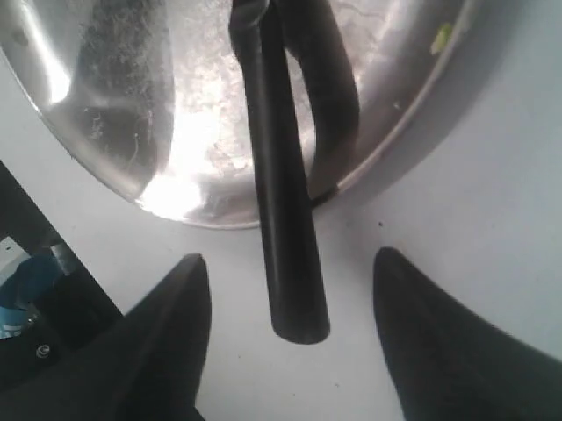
Input: What's the distance from my viewpoint to pixel 487,227?
Output: Approximately 13.9 cm.
Input: How far away from the viewer does pixel 346,226 sit?
Output: 16.8 cm.
Input: Give me the range from the camera to pixel 373,305.
Output: 17.2 cm.
